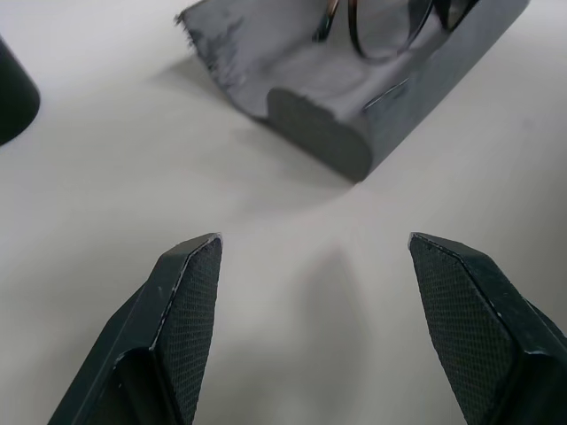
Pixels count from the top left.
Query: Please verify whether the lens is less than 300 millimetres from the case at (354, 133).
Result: Yes.
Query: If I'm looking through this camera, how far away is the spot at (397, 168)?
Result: 158 millimetres.
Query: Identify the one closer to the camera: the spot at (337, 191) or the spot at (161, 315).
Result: The spot at (161, 315).
